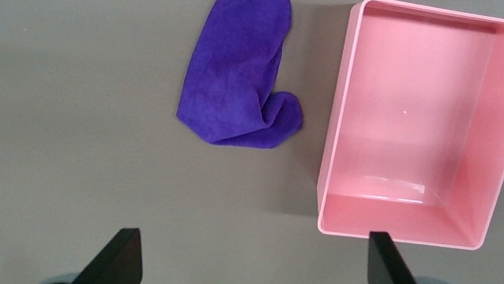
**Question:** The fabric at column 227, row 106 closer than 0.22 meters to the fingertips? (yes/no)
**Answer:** no

